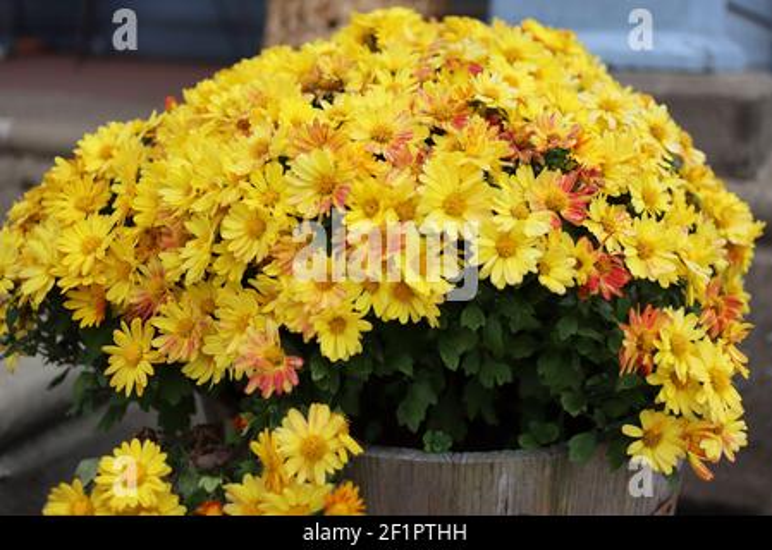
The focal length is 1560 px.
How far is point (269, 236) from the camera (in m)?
1.150
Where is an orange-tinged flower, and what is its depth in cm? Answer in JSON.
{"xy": [640, 341], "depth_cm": 115.6}
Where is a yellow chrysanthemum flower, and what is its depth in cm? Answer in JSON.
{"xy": [315, 444], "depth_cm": 112.0}
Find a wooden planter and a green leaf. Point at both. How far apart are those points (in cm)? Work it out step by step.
Wooden planter: pixel (501, 485), depth ≈ 118.8 cm
Green leaf: pixel (416, 404), depth ≈ 119.5 cm
Offset across the image ≈ 8.8 cm
Depth offset = 119.5 - 118.8 = 0.7 cm
Total distance = √(offset across the image² + depth offset²) = √(8.8² + 0.7²) = 8.8 cm
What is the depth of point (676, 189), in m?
1.281
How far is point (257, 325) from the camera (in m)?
1.147
